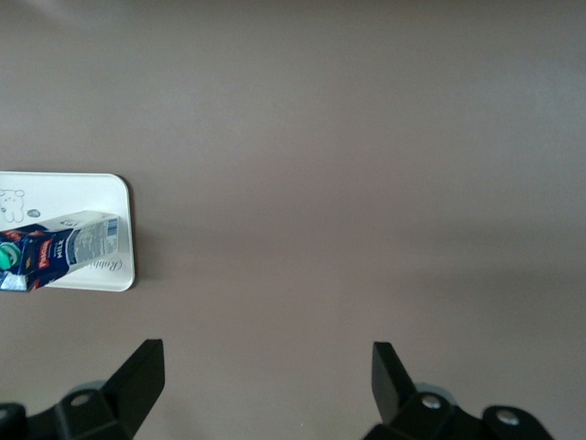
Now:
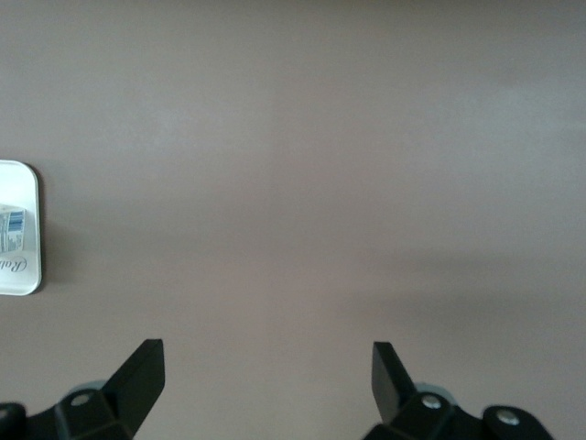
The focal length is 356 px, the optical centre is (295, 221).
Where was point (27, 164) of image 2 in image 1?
[119, 176]
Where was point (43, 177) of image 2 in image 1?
[133, 187]
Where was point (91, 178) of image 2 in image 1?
[173, 185]
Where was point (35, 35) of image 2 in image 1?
[121, 60]
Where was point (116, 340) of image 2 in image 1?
[201, 330]
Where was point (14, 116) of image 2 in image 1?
[106, 134]
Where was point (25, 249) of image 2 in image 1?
[120, 251]
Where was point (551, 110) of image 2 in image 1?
out of view
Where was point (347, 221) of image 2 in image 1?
[414, 216]
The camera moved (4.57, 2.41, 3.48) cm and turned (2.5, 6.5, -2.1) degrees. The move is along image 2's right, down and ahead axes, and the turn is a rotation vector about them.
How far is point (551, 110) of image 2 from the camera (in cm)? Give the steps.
Match in image 1: out of view, so can't triangulate
Depth ≈ 52.7 cm
